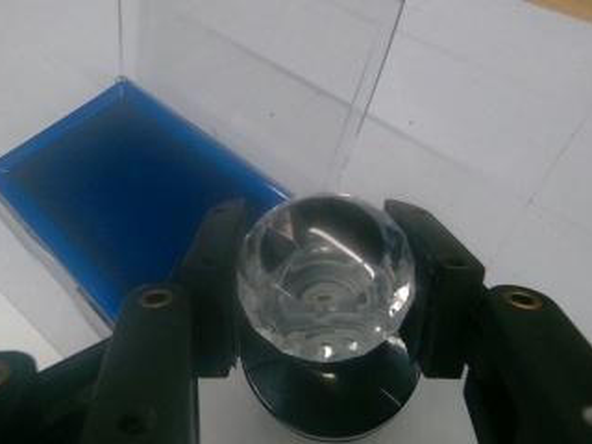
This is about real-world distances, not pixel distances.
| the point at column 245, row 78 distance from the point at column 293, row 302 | 7.4 in. |
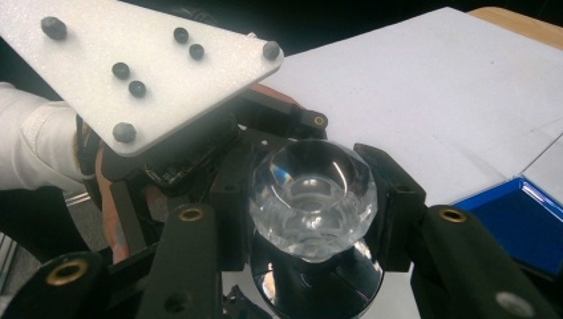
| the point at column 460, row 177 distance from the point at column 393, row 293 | 4.8 in. |
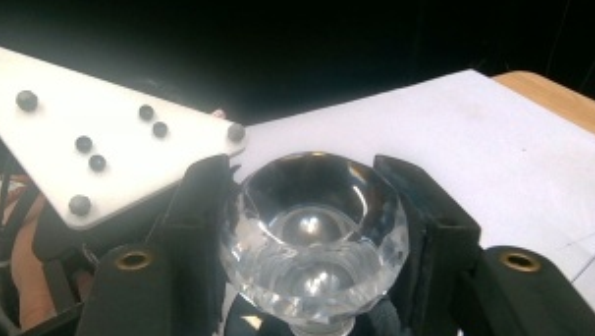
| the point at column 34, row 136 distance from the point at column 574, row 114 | 22.8 in. |
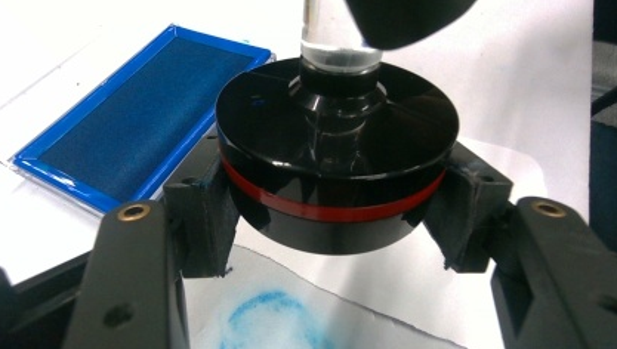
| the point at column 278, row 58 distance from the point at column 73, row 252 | 6.6 in. |
